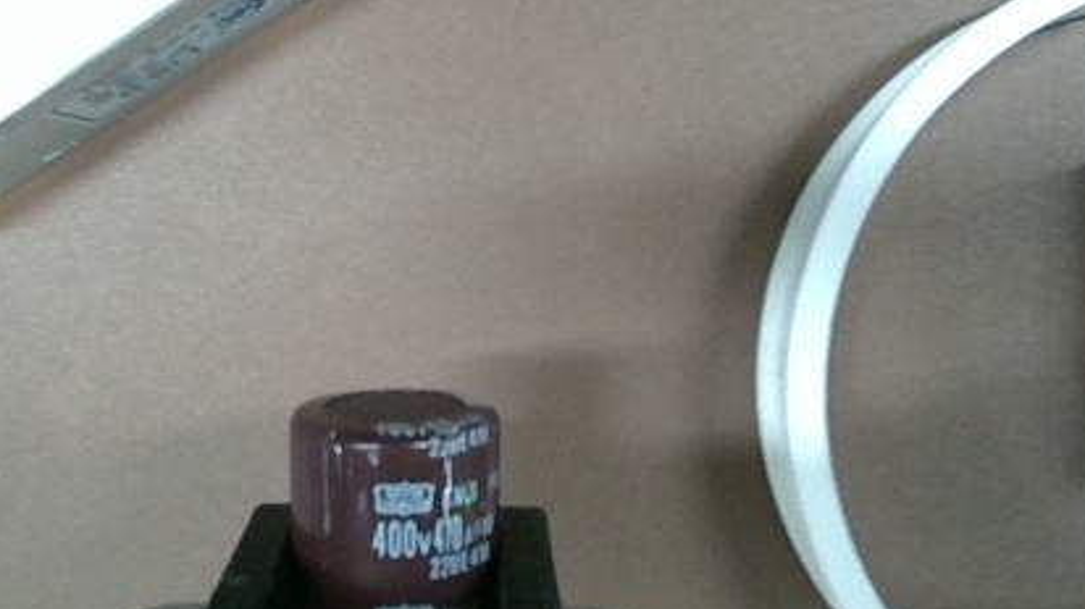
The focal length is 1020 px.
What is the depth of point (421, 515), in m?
0.13
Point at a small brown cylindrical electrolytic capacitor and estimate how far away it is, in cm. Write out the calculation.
Position in the image: (395, 465)
Edges: (298, 581), (492, 581)
Span in pixels = 492 − 298 = 194 px
Physical span ≈ 2.6 cm
Distance from the camera = focal length × physical span ÷ span in pixels = 1020 × 2.6 ÷ 194 = 13.7 cm
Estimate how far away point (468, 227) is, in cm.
21.4
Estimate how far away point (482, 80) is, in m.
0.21
